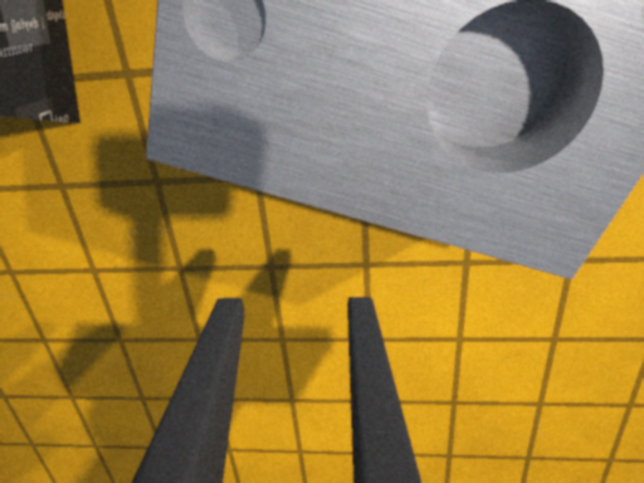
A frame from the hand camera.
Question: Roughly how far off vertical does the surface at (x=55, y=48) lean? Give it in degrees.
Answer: approximately 0 degrees

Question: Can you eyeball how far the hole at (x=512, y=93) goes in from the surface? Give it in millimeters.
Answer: approximately 24 mm

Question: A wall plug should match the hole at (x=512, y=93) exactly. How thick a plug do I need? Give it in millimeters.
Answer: approximately 43 mm

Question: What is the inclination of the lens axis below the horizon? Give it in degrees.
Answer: approximately 60 degrees

